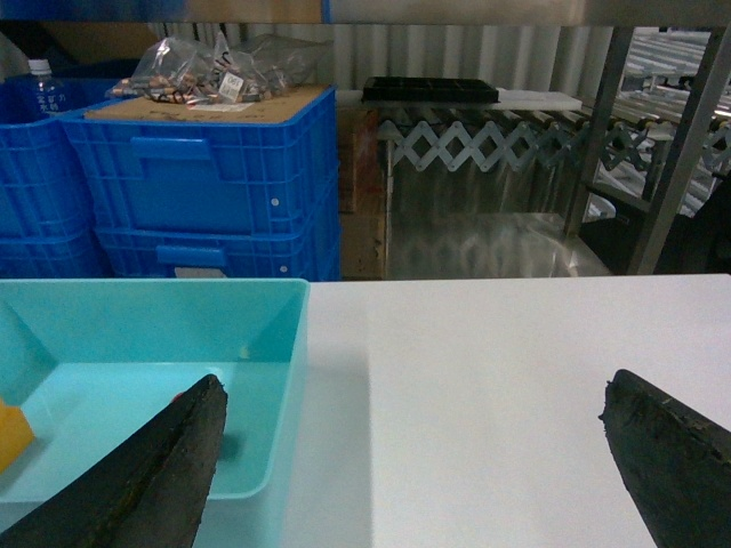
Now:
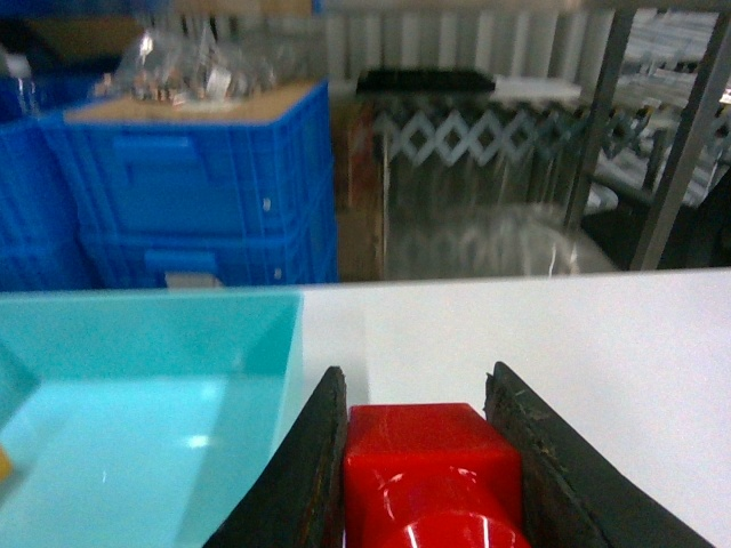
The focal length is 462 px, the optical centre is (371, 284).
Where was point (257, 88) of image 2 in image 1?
[268, 92]
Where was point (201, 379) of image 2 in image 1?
[209, 364]
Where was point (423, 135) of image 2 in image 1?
[426, 141]
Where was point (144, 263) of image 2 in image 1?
[155, 256]
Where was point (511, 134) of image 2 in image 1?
[512, 143]
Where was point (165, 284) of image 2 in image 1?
[174, 276]
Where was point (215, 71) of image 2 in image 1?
[227, 74]
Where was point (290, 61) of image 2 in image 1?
[300, 66]
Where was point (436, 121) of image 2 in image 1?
[440, 129]
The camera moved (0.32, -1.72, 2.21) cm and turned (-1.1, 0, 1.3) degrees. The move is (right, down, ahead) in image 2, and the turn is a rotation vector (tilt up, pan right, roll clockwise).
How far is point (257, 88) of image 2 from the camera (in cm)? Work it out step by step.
In image 1: (268, 92)
Lens distortion: small
With the camera's turn undone = (268, 92) rotated by (1.1, 0, -1.3) degrees = (263, 84)
Shift in x = 263 - 257 = 6 px, too small to triangulate
Depth by eye ≈ 78.9 cm
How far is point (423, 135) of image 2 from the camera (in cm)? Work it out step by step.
In image 1: (426, 141)
Lens distortion: small
With the camera's turn undone = (426, 141) rotated by (1.1, 0, -1.3) degrees = (423, 130)
Shift in y = 130 - 135 = -5 px, too small to triangulate
Depth by eye ≈ 147.8 cm
